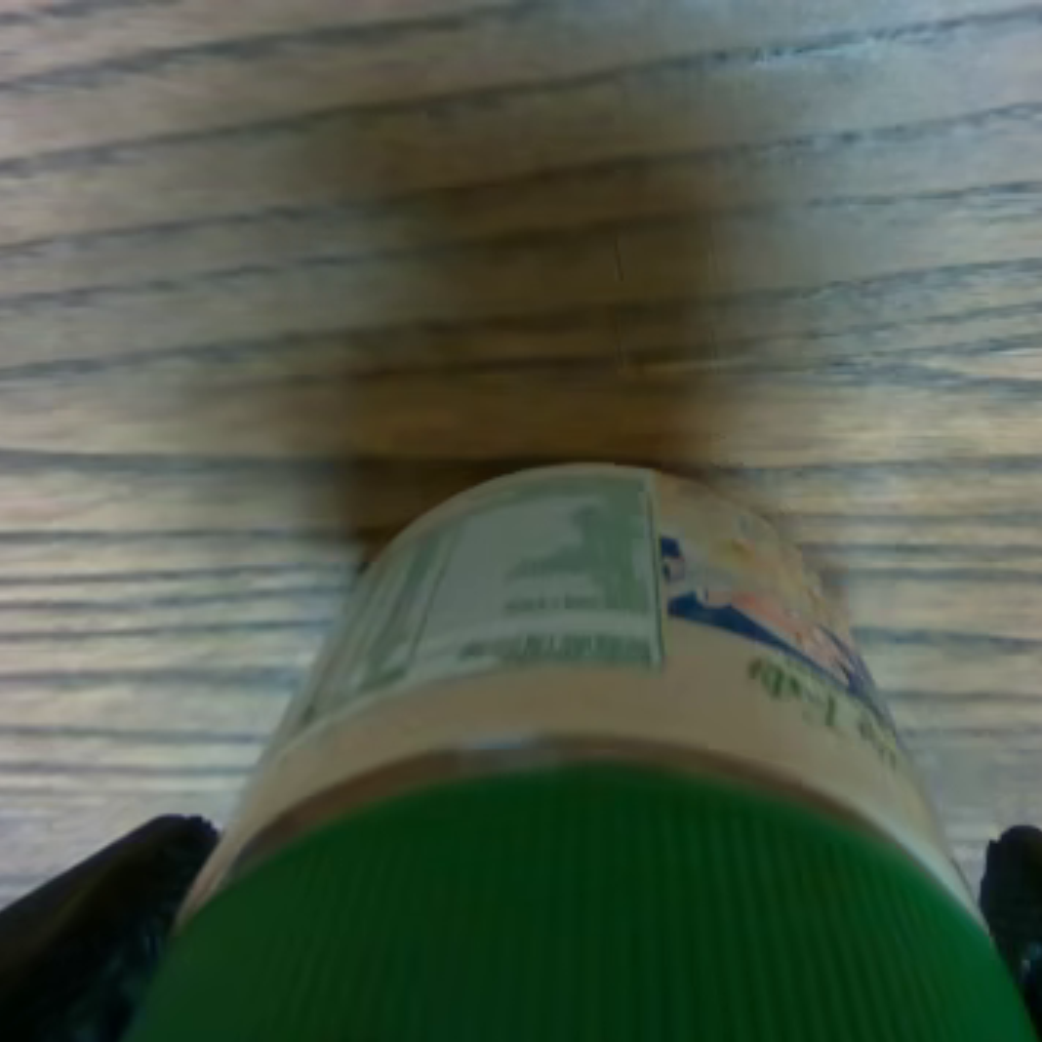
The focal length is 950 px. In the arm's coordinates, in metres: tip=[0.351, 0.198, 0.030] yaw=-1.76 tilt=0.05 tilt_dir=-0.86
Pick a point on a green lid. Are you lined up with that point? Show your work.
Green lid: at (610, 908)
Spot straight below the gripper: (599, 677)
Gap right in the picture: about -0.001 m
Gap up in the picture: about 0.025 m (measured in the arm's xy plane; from this camera angle, the point appears below the landing spot)
Picture right, in the arm's axes = (cos(yaw), sin(yaw)) = (cos(-1.76), sin(-1.76)) = (-0.188, -0.982)
Picture up, in the arm's axes = (-sin(yaw), cos(yaw)) = (0.982, -0.188)
Move = gap right * picture right + gap up * picture up = -0.001 * (-0.188, -0.982) + 0.025 * (0.982, -0.188) = (0.025, -0.004) m
Goal = tip + move = (0.351, 0.198) + (0.025, -0.004) = (0.376, 0.194) m
Distance to move = sqrt(0.025^2 + (-0.004)^2) = 0.025 m
Lined up (within 0.02 m)? 0.025 >= 0.02, so no
